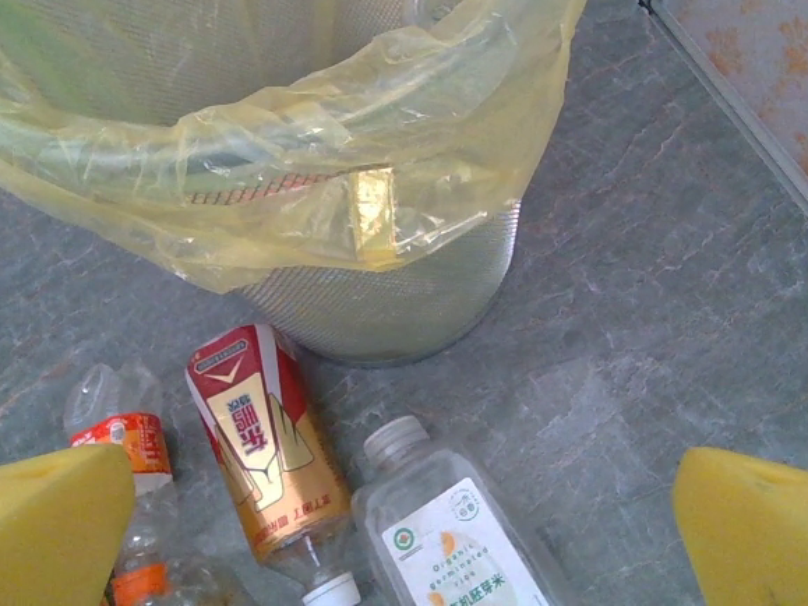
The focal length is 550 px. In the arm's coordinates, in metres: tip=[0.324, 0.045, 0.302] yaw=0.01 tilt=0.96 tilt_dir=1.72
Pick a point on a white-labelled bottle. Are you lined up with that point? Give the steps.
White-labelled bottle: at (459, 543)
Spot straight below the gripper: (489, 528)
Offset right in the image ≈ -0.016 m
Offset up in the image ≈ -0.008 m
Image right, in the arm's axes = (cos(yaw), sin(yaw)) = (cos(0.01), sin(0.01)) = (1.000, 0.010)
Image up, in the arm's axes = (-sin(yaw), cos(yaw)) = (-0.010, 1.000)
Move = offset right * image right + offset up * image up = -0.016 * (1.000, 0.010) + (-0.008) * (-0.010, 1.000) = (-0.016, -0.008) m
New position = tip + move = (0.324, 0.045) + (-0.016, -0.008) = (0.308, 0.037) m
Length of the move = sqrt((-0.016)^2 + (-0.008)^2) = 0.018 m
Lined up (within 0.02 m)? 0.018 < 0.02, so yes
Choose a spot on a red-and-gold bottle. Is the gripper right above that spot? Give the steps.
Red-and-gold bottle: at (257, 446)
Spot straight below the gripper: (489, 528)
Offset right in the image ≈ -0.134 m
Offset up in the image ≈ 0.046 m
Image right, in the arm's axes = (cos(yaw), sin(yaw)) = (cos(0.01), sin(0.01)) = (1.000, 0.010)
Image up, in the arm's axes = (-sin(yaw), cos(yaw)) = (-0.010, 1.000)
Move = offset right * image right + offset up * image up = -0.134 * (1.000, 0.010) + 0.046 * (-0.010, 1.000) = (-0.134, 0.045) m
New position = tip + move = (0.324, 0.045) + (-0.134, 0.045) = (0.190, 0.090) m
Length of the move = sqrt((-0.134)^2 + 0.045^2) = 0.141 m
Lined up (within 0.02 m)? 0.141 >= 0.02, so no
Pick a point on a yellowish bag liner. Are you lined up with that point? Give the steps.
Yellowish bag liner: at (369, 159)
Spot straight below the gripper: (489, 528)
Offset right in the image ≈ -0.013 m
Offset up in the image ≈ 0.085 m
Image right, in the arm's axes = (cos(yaw), sin(yaw)) = (cos(0.01), sin(0.01)) = (1.000, 0.010)
Image up, in the arm's axes = (-sin(yaw), cos(yaw)) = (-0.010, 1.000)
Move = offset right * image right + offset up * image up = -0.013 * (1.000, 0.010) + 0.085 * (-0.010, 1.000) = (-0.014, 0.085) m
New position = tip + move = (0.324, 0.045) + (-0.014, 0.085) = (0.310, 0.130) m
Length of the move = sqrt((-0.014)^2 + 0.085^2) = 0.086 m
Lined up (within 0.02 m)? 0.086 >= 0.02, so no
